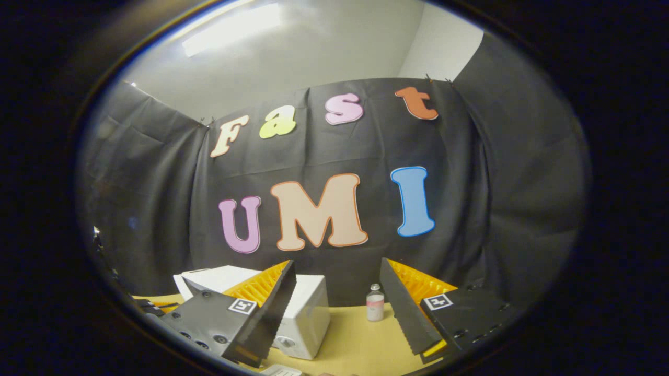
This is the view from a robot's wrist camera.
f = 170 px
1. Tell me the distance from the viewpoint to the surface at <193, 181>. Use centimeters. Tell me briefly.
The surface at <193, 181> sits 79.7 cm from the camera.
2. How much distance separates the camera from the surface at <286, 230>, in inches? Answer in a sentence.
In this image, the depth of the surface at <286, 230> is roughly 25.4 in.
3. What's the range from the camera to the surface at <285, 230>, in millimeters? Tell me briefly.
The surface at <285, 230> is at a depth of 645 mm.
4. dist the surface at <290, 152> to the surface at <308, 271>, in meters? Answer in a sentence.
The vector from the surface at <290, 152> to the surface at <308, 271> has a length of 0.592 m.
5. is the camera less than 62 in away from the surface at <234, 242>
yep
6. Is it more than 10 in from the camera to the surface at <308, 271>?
yep
